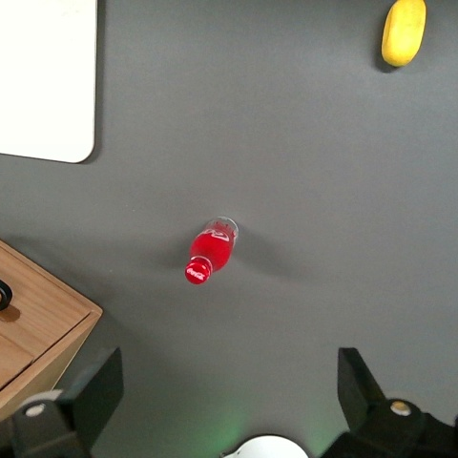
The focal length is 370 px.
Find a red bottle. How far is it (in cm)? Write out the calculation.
Position in the image: (211, 248)
Edge pixels: (193, 241), (228, 259)
Size in pixels = √((228 - 193)² + (259 - 241)²) = 39 px
Actual size ≈ 5.1 cm
Distance from the camera = focal length · actual size / size in pixels = 370 · 5.1 / 39 = 48.4 cm
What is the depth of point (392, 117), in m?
0.540
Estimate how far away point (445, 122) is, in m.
0.537
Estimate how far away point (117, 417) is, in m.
0.694
